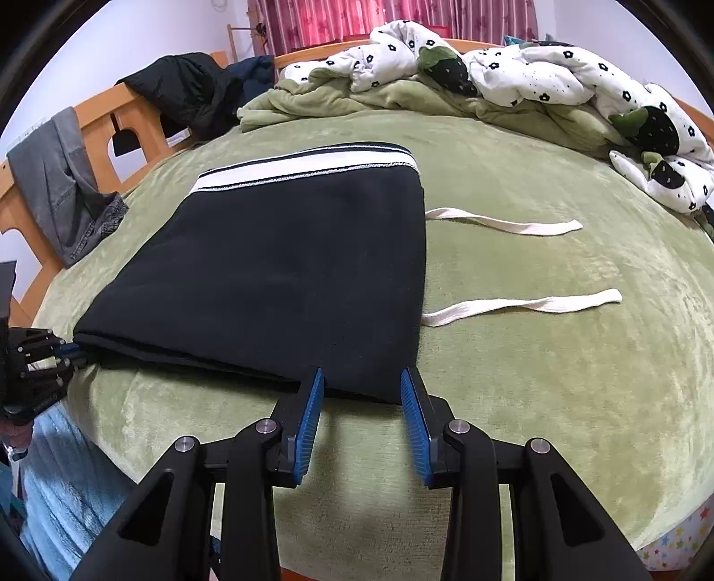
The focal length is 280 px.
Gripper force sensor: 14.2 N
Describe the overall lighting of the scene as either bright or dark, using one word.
Bright
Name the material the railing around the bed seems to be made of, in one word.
Wood
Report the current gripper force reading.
The gripper force reading is 14.2 N.
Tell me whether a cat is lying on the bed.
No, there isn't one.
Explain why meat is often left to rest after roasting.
Resting helps the meat hold on to its juices when it is sliced.
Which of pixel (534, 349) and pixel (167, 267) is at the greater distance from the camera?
pixel (167, 267)
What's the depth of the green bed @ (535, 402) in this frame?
~136 mm
